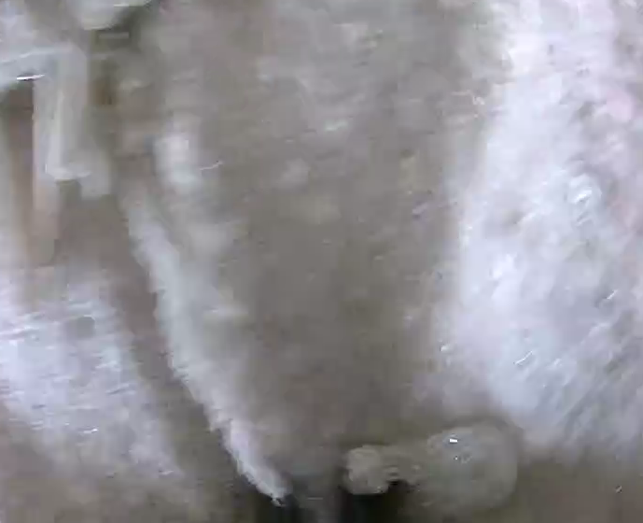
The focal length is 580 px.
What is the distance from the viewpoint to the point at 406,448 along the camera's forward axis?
3.96 inches

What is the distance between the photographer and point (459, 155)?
99 mm

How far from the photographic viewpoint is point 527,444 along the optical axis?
9.7 cm

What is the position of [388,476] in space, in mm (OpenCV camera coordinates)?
(12, 38, 99)

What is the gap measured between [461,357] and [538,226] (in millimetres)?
27

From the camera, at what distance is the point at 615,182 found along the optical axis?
91 mm

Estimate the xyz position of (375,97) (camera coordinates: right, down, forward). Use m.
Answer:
(0.010, -0.030, 0.101)

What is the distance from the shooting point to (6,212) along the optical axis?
11.7cm

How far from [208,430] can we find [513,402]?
0.059 metres

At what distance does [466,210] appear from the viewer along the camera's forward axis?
9.9 cm

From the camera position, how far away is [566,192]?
0.305 ft

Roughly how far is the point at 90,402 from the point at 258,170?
6.0 cm

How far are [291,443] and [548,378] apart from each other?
0.161ft

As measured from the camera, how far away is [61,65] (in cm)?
10.9

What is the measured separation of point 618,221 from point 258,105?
6.7 cm

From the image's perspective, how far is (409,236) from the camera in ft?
0.336

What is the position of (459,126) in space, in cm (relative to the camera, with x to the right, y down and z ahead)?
(2.4, -2.4, 9.9)

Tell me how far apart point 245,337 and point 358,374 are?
0.022 meters
